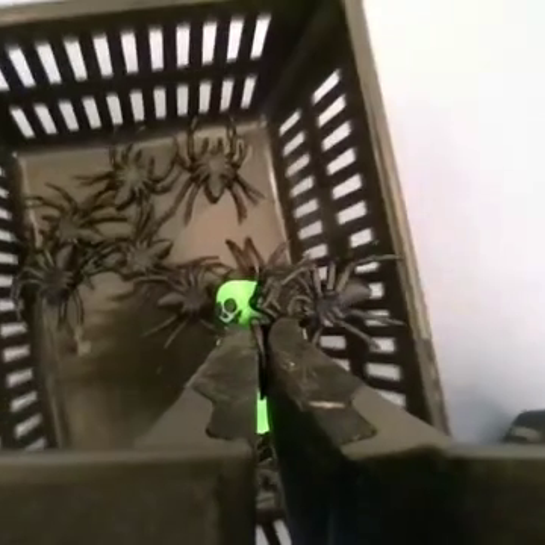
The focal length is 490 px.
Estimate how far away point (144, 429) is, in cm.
15.4
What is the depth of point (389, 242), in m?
0.12
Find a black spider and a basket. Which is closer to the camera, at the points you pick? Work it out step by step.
Black spider: pixel (129, 183), depth: about 15.8 cm
Basket: pixel (35, 93), depth: about 13.4 cm
Comparison: 13.4 < 15.8
Closer: basket
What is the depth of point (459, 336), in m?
0.17
